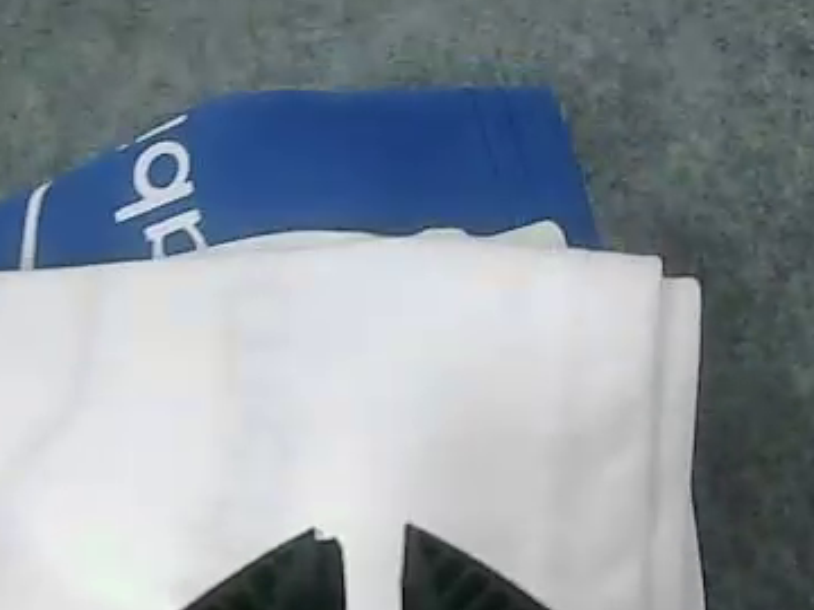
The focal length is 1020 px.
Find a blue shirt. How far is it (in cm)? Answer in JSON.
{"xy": [308, 163], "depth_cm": 20.2}
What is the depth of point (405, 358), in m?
0.185
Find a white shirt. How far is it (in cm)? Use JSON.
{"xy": [152, 412], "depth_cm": 19.0}
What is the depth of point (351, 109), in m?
0.206
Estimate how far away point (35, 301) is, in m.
0.196
